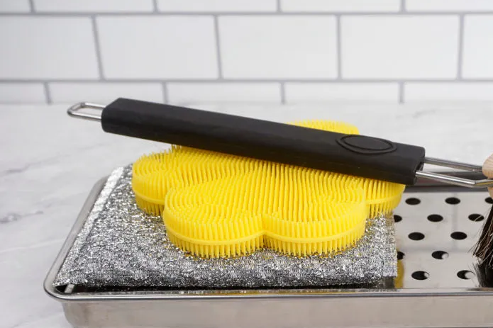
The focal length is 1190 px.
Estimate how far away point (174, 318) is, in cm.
49.4
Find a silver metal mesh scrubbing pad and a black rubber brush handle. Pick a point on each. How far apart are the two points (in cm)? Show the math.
Silver metal mesh scrubbing pad: pixel (164, 264), depth ≈ 49.1 cm
Black rubber brush handle: pixel (264, 140), depth ≈ 52.4 cm
Offset in the image plane ≈ 6.6 cm
Depth offset = 52.4 - 49.1 = 3.3 cm
Total distance = √(offset in the image plane² + depth offset²) = √(6.6² + 3.3²) = 7.4 cm
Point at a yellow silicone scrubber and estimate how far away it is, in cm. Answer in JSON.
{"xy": [258, 201], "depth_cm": 50.5}
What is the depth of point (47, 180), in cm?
64.8
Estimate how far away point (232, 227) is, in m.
0.49
